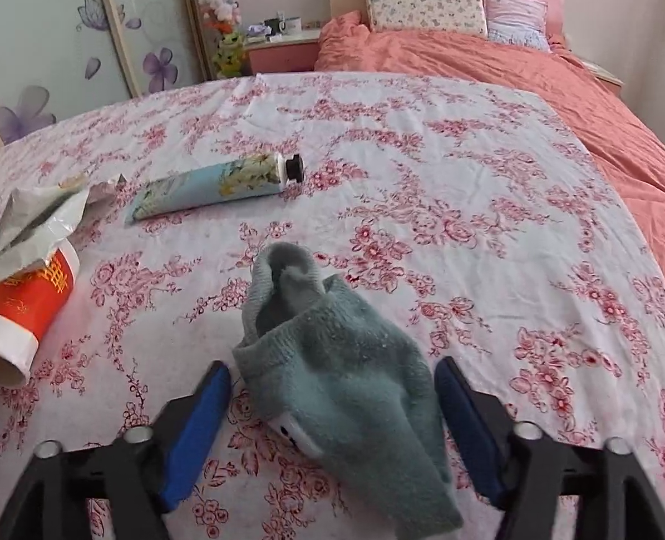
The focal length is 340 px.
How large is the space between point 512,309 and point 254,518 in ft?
0.446

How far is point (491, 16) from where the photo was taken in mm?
1401

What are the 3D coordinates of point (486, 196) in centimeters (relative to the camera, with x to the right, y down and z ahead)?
(9.3, -4.5, 18.9)

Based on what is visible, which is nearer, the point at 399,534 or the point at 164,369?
the point at 399,534

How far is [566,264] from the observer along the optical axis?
0.504 ft

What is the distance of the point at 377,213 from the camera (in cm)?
18.3

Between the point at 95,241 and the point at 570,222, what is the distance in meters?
0.301

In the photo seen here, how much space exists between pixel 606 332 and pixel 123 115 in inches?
19.37

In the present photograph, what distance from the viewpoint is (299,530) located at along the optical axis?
90 mm

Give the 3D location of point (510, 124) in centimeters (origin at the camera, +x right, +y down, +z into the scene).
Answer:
(15.7, -12.9, 25.4)

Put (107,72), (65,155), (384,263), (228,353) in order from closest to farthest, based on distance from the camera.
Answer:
(228,353), (384,263), (65,155), (107,72)

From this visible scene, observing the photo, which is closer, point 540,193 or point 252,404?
point 252,404

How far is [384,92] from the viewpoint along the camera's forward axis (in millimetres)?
294

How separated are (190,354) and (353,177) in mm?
137

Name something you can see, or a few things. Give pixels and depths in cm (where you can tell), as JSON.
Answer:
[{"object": "grey-green sock", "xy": [346, 386], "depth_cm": 10.3}, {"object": "pink quilt", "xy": [614, 102]}, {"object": "hand-cream tube", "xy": [213, 186], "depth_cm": 18.5}, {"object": "cup", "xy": [24, 303]}]

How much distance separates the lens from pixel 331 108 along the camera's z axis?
27.0cm

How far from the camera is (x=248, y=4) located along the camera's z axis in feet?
5.249

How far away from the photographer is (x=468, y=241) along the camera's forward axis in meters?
0.167
